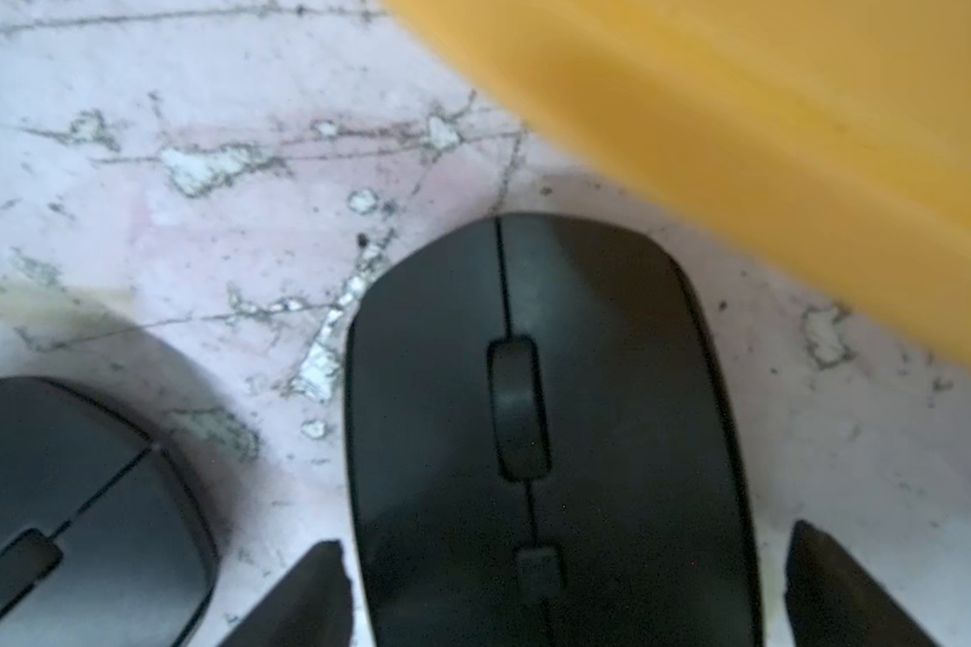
1. Measure how far the black mouse at pixel (534, 430) sits above or below the gripper's centerline in the wrist view. Round it.
Around 3 centimeters up, I think.
